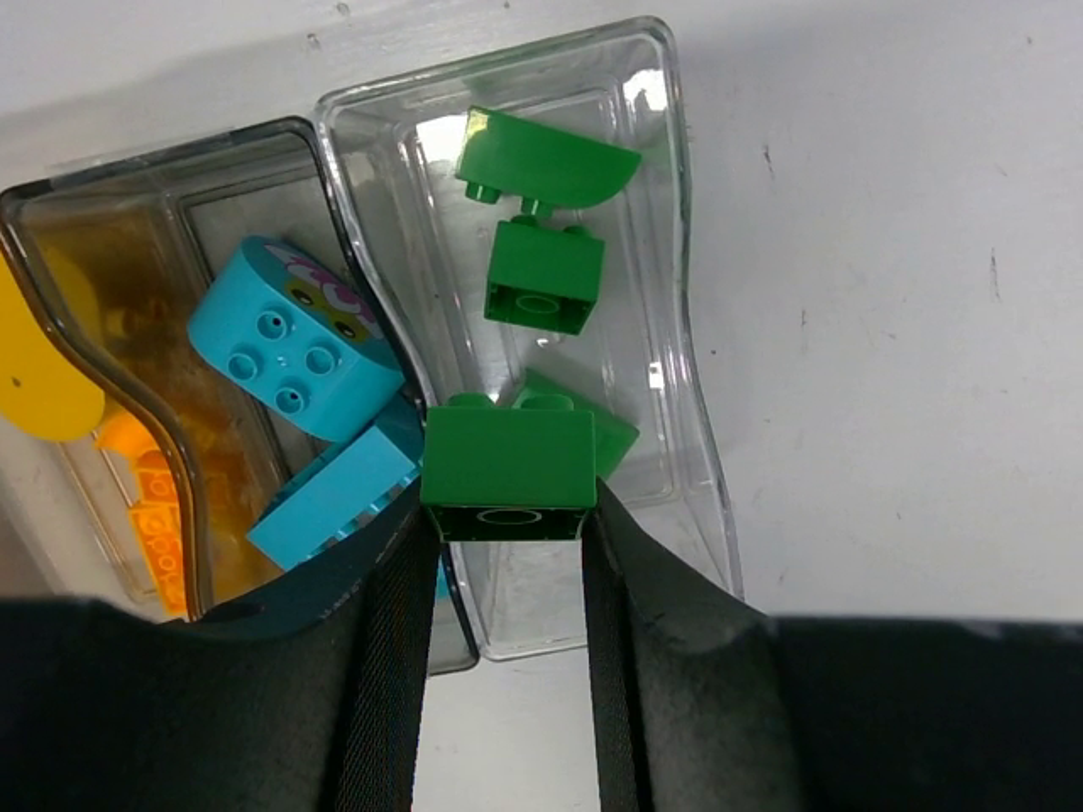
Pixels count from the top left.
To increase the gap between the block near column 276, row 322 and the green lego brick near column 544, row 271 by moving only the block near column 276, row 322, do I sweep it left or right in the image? left
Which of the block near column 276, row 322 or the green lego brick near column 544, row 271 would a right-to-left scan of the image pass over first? the green lego brick
